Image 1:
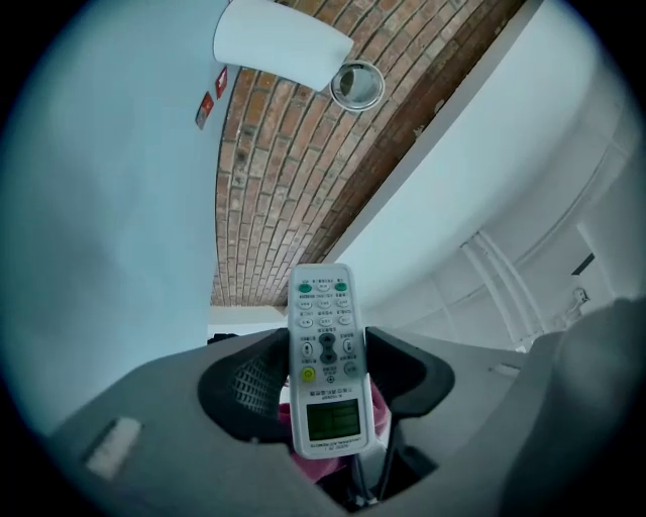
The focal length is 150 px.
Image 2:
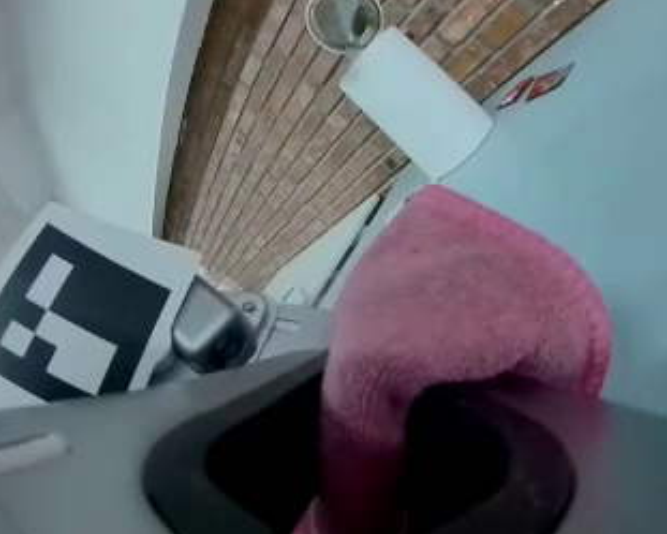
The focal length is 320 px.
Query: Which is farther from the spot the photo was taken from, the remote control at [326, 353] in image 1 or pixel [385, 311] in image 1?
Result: Pixel [385, 311] in image 1 is more distant.
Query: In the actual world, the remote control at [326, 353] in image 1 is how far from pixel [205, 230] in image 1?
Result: Around 0.62 m.
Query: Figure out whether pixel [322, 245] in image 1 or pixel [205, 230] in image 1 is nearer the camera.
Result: That would be pixel [205, 230] in image 1.
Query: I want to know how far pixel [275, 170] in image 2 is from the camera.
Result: Its depth is about 1.06 m.
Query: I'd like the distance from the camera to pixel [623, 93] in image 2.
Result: Looks like 0.19 m.
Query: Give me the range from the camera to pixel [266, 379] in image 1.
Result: Close to 0.06 m.
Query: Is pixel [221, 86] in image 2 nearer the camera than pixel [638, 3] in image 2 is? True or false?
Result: False
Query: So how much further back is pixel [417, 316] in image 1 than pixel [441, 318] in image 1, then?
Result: Looks like 0.31 m.
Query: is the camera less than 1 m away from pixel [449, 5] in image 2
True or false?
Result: True
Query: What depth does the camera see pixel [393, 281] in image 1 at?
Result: 1.58 m from the camera.
